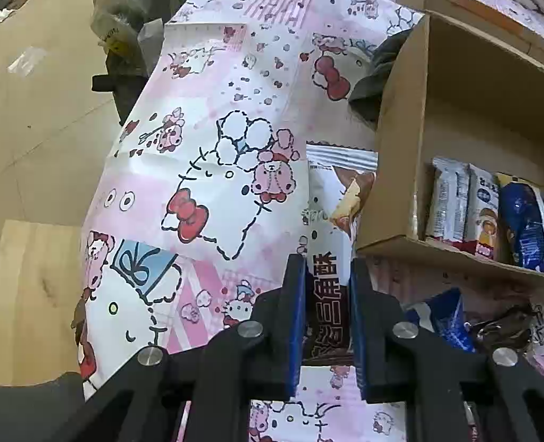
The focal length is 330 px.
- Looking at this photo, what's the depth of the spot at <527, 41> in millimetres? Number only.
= 301
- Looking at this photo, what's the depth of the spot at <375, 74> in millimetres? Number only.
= 293
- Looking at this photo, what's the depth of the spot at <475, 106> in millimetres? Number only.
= 277
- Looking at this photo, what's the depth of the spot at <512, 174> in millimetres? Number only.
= 280
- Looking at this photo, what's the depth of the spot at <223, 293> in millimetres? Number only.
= 234
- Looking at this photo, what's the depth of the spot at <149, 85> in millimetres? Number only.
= 340
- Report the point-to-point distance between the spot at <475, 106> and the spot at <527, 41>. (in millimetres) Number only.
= 193
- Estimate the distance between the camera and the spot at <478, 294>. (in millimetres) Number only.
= 250
